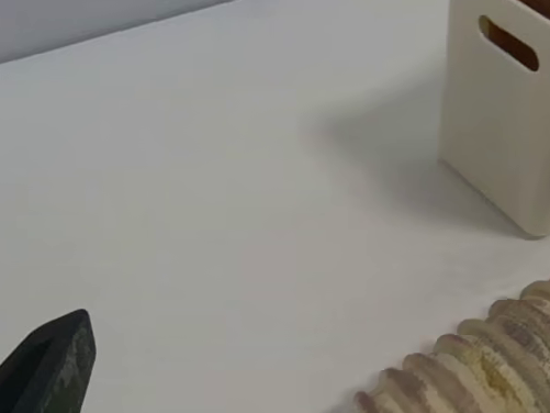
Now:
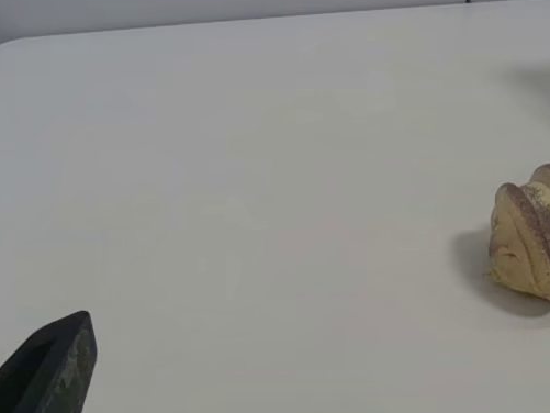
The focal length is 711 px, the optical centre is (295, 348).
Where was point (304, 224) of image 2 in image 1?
out of view
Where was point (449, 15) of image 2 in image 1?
[235, 19]
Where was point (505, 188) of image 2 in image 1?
[360, 401]
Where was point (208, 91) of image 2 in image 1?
[6, 210]
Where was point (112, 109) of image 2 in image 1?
out of view
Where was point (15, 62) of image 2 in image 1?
out of view
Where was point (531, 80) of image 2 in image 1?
[345, 133]
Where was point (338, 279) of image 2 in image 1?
out of view
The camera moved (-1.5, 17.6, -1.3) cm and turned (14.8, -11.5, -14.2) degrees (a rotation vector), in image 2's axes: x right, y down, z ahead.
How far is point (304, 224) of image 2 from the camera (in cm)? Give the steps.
Match in image 1: out of view, so can't triangulate
Depth ≈ 33.8 cm
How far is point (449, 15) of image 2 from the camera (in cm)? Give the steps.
Match in image 1: (235, 19)
Lens distortion: small
Corrected for the turn = (235, 19) rotated by (-14.8, 11.5, 14.2) degrees = (432, 231)
Parallax in y = 231 − 15 = 216 px
Pixels from centre = 231 − 348 = -117 px
Depth = (focal length × move down − pixels from centre × move ahead) ÷ parallax = (711 × 17.6 − (-117) × (-1.3)) ÷ 216 = (12513.6 − 152.1) ÷ 216 = 12361.5 ÷ 216 = 57.2 cm
